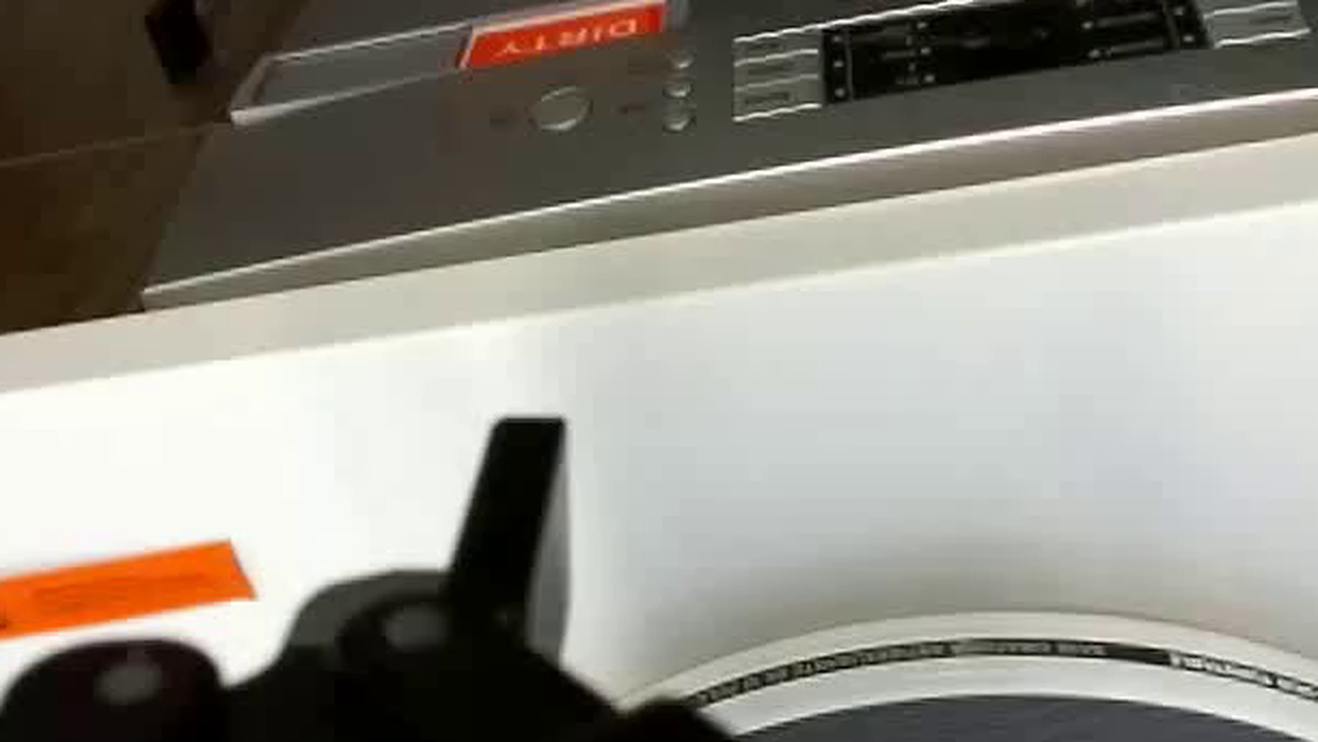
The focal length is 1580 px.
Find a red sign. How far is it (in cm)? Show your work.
Pixel: (618, 20)
Edge pixels: (466, 48), (667, 9)
Apparent span = sqrt((667 - 466)^2 + (48 - 9)^2) = 205 px
Real span ≈ 7.8 cm
Distance from the camera = focal length * real span / apparent span = 1580 * 7.8 / 205 = 60.1 cm
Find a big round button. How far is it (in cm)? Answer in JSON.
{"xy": [559, 111], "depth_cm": 54.1}
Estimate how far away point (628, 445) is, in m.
0.49
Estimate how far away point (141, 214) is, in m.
0.60
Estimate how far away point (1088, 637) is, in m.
0.52
